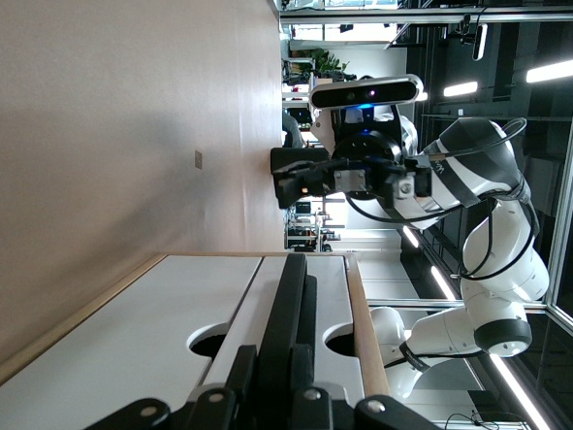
The straight-line distance between the bar at (286, 308) and the spot at pixel (103, 202) is 7.5 inches.
The camera depth at the bar at (286, 308) is 7.7 inches.
The z-distance from the camera to the spot at pixel (131, 259) is 13.7 inches.
The spot at pixel (56, 92) lies at roughly 9.8 inches from the camera.
The spot at pixel (56, 92) and the spot at pixel (410, 204) are 15.4 inches apart.
